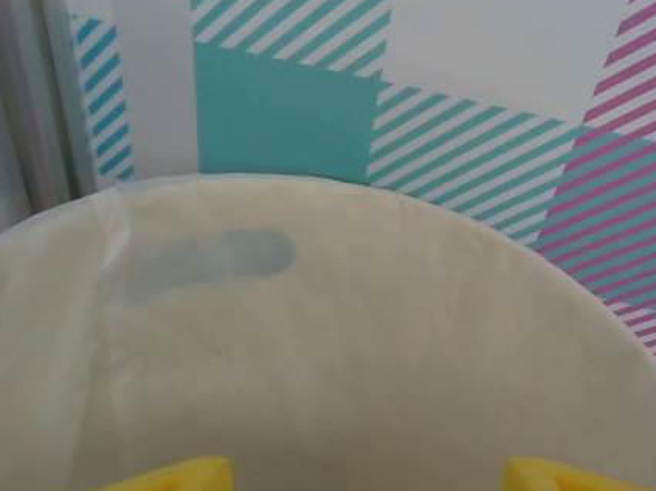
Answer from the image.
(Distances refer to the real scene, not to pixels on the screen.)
Input: I want to know how far point column 614, row 226 is from point column 222, row 118. Tell me briefly.
Output: ~0.193 meters
Input: Distance of point column 545, row 228 from the lens? Tell me briefly.
Output: Close to 0.286 meters.
Input: Which one is more distant from the lens: point column 653, row 36 or point column 614, row 226? Answer in a sentence.
Output: Point column 614, row 226 is further away.
Input: How far into the scene is point column 222, row 118, counting from the camera? Tell me briefly.
Output: Maybe 0.299 meters.
Input: does point column 56, row 309 sit further than 0.5 meters away from the lens
Output: No.
Input: Point column 176, row 10 or point column 258, row 344, farther from camera? Answer in a sentence.
Output: It's point column 258, row 344.
Input: How far is point column 545, row 228 from point column 258, row 344? Tell me briefly.
Output: approx 0.156 meters
